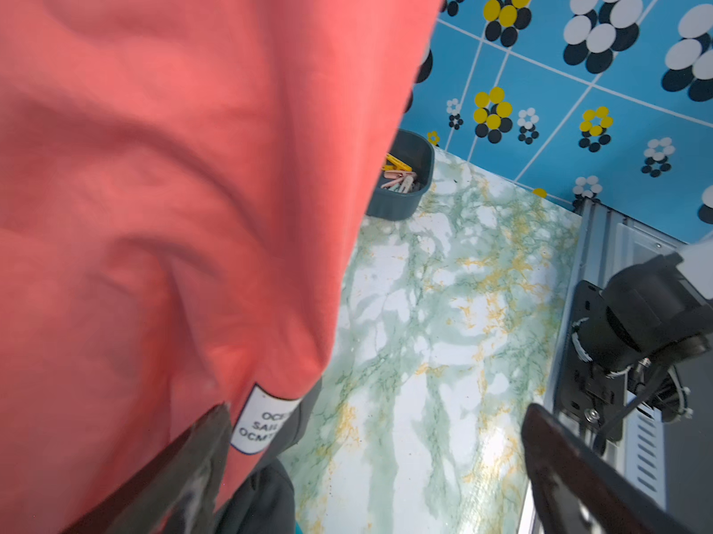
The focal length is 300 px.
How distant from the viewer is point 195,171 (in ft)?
0.263

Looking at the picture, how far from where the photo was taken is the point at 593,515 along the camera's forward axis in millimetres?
66

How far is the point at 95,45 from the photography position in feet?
0.212

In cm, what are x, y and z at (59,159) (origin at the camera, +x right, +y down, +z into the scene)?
(-7.6, -2.6, 7.9)

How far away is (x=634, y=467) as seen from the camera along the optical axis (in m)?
0.314

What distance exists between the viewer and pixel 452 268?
1.448ft

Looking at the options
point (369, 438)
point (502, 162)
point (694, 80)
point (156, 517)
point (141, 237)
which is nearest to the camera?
point (156, 517)

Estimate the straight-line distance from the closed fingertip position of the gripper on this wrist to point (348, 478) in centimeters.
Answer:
23.9

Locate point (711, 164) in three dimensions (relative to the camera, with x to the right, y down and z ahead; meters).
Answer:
(0.578, -0.155, 0.448)

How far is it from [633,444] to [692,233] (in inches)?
17.38

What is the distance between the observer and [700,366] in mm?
386

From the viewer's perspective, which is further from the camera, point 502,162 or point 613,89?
point 502,162

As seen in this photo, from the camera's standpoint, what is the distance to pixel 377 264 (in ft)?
1.421

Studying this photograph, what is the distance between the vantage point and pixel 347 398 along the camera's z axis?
329 millimetres

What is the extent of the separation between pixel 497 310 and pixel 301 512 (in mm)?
312

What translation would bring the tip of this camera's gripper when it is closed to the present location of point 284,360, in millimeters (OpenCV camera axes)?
(-32, -13, 19)

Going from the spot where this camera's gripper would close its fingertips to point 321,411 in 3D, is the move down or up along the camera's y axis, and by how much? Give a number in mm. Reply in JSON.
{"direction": "down", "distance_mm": 95}

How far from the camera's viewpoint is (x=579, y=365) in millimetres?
368

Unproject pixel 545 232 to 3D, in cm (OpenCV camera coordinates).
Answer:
(32.9, -5.6, 50.2)

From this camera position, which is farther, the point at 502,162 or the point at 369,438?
the point at 502,162

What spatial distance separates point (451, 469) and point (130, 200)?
33.7 cm

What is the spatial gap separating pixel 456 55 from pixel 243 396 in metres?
0.646

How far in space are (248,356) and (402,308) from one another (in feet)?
0.964

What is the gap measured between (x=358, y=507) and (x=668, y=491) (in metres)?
0.322

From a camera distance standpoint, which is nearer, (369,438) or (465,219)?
(369,438)

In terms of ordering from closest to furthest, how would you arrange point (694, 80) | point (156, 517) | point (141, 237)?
point (156, 517) → point (141, 237) → point (694, 80)

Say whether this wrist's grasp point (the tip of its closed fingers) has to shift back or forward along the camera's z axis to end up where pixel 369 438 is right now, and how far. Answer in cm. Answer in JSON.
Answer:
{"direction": "forward", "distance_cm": 21.2}
